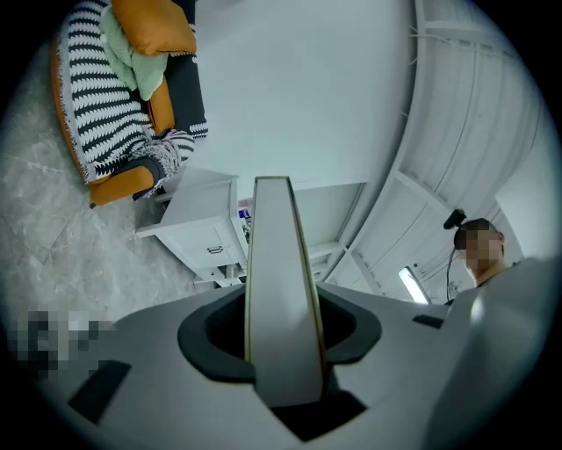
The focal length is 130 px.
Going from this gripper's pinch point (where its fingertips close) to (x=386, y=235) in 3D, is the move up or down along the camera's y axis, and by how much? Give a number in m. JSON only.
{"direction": "down", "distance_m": 0.183}

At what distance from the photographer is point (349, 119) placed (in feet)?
3.21

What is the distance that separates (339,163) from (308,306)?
1546 mm

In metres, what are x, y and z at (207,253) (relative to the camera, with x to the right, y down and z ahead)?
(-0.612, 0.271, 1.032)

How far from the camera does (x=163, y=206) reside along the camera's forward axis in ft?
3.48

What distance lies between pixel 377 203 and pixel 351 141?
42.79 inches

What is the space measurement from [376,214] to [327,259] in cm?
195.8

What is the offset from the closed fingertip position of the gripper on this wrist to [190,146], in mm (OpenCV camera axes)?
(-556, -515, 548)

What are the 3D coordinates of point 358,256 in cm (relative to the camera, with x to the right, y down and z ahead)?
(168.2, 73.7, 254.6)

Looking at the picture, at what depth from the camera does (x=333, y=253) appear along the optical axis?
3069mm

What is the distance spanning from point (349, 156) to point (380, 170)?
2.247 feet

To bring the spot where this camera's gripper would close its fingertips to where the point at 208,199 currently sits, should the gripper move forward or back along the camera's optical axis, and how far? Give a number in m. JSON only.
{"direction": "forward", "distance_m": 0.807}

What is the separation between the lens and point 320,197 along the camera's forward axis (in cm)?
172.5

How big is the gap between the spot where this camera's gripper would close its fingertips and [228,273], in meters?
1.41

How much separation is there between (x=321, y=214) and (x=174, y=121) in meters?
1.99

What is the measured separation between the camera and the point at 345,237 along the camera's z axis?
8.288ft

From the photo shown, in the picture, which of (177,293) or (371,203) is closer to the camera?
(177,293)

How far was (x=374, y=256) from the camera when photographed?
215.6cm

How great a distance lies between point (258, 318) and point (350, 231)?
2.64m

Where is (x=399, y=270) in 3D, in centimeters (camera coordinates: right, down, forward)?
(191.9, 77.7, 162.4)

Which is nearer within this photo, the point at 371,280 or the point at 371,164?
the point at 371,164

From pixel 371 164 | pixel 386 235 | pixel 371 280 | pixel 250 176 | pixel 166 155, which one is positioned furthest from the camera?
pixel 371 280

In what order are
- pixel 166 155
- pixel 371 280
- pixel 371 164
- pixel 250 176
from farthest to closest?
pixel 371 280 > pixel 371 164 > pixel 250 176 > pixel 166 155

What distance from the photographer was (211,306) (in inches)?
2.70

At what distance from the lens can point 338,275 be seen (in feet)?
10.98

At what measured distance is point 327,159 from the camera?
1241 mm

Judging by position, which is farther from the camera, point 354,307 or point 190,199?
point 190,199
